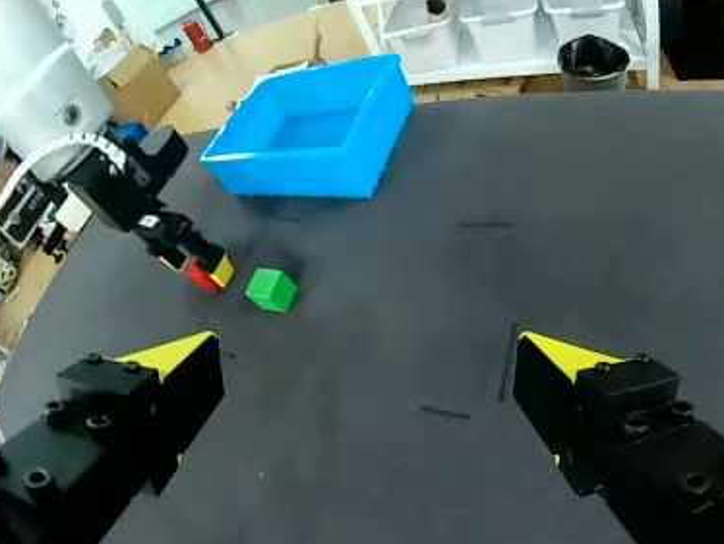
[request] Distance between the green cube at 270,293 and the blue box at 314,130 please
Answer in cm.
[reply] 26.7 cm
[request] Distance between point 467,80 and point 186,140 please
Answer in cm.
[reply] 125.6 cm
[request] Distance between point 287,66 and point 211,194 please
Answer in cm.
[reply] 158.5 cm
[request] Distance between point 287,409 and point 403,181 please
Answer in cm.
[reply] 24.5 cm
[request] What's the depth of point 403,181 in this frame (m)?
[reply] 0.406 m
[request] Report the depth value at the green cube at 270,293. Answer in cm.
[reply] 35.9 cm
